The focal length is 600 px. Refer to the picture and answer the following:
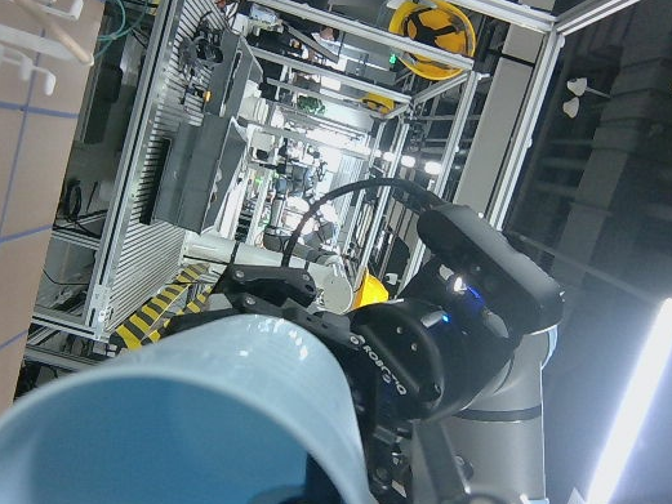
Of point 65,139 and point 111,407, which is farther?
point 65,139

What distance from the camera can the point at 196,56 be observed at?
6.582 ft

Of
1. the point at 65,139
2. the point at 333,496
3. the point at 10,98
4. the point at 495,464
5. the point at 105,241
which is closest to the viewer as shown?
the point at 333,496

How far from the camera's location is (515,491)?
421 mm

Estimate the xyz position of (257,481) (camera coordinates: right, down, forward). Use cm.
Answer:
(-2.5, 7.2, 18.7)

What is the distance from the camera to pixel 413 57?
1.906 meters

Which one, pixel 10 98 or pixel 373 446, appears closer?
pixel 373 446

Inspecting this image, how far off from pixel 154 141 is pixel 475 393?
69.06 inches

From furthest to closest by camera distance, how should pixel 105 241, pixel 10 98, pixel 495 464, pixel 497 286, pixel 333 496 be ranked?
pixel 105 241
pixel 10 98
pixel 495 464
pixel 497 286
pixel 333 496

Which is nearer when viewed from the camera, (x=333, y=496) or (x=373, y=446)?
(x=333, y=496)

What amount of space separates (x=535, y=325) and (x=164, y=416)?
21.4 cm

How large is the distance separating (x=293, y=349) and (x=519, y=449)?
0.311 m

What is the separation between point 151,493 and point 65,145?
1205mm

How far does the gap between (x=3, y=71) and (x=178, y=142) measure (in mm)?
1126

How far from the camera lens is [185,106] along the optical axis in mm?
2112

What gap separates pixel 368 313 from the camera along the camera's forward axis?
33.9 centimetres

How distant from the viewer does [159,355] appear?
0.471 ft

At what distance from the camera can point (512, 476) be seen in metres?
0.421

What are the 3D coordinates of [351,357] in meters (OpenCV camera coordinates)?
(0.008, 0.057, 0.321)

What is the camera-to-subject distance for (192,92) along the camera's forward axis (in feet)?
7.024

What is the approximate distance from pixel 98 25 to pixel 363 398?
45.42 inches

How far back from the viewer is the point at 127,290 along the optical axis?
2.154 meters

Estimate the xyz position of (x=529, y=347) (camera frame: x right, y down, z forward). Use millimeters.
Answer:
(132, 65, 412)
